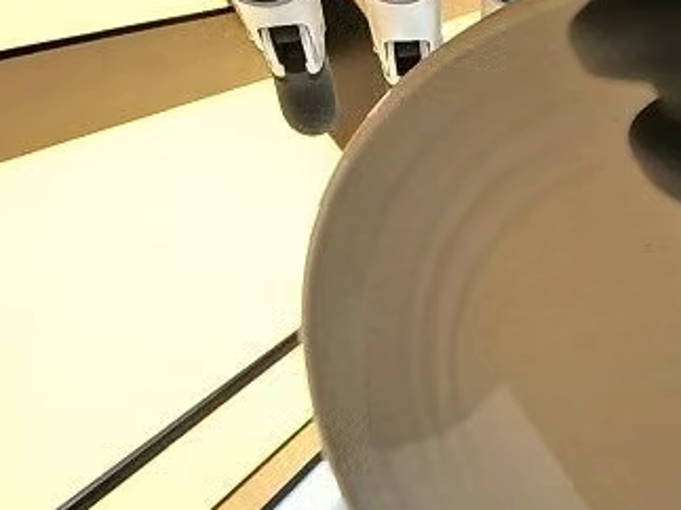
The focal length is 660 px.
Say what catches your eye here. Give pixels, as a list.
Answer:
- pale plate (481, 365)

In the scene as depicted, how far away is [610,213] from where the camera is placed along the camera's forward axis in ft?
0.45

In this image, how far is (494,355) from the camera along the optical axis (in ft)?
0.55

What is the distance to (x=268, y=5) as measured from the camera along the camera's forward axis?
139 millimetres

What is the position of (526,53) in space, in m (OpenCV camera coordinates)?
(0.032, -0.035, 0.111)

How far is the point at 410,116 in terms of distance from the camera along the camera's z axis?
0.12 meters

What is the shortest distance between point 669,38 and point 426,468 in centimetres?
14.1

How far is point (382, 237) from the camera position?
0.14 m

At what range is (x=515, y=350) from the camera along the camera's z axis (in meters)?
0.17

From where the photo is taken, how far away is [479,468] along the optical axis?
6.83 inches

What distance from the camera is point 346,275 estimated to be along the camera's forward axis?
147 millimetres

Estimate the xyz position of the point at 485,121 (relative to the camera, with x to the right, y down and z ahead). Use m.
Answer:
(0.028, -0.026, 0.124)
